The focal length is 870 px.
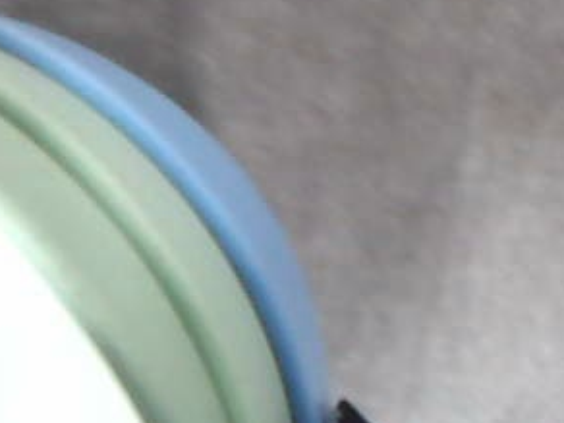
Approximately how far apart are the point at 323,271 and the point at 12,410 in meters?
0.080

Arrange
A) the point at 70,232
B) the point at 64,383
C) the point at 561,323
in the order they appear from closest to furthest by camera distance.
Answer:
the point at 70,232 → the point at 64,383 → the point at 561,323

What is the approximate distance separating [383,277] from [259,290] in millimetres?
90

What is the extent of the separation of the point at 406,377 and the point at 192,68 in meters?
0.089

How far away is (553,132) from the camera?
0.193 meters

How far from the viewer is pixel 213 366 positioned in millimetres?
101

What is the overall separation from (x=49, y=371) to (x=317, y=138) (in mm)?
86

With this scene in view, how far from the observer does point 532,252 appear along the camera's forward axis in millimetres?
194

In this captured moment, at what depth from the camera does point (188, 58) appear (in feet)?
0.693

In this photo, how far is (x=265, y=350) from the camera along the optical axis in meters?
0.113

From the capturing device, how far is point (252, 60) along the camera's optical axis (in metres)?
0.208

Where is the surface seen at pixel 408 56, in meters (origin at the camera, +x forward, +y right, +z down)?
(0.200, 0.029, -0.035)

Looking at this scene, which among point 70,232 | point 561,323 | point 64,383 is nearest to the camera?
point 70,232

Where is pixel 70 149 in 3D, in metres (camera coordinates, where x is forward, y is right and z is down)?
(0.100, -0.024, -0.007)

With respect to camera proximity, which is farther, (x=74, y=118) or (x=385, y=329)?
(x=385, y=329)

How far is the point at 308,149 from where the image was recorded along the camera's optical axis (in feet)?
0.673

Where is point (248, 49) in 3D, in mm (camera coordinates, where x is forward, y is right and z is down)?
(208, -8, -38)

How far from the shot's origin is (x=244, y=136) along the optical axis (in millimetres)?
208

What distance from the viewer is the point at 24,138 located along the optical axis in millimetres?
98

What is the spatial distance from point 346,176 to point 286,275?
0.076 meters

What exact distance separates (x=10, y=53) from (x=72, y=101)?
12mm

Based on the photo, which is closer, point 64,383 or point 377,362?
point 64,383
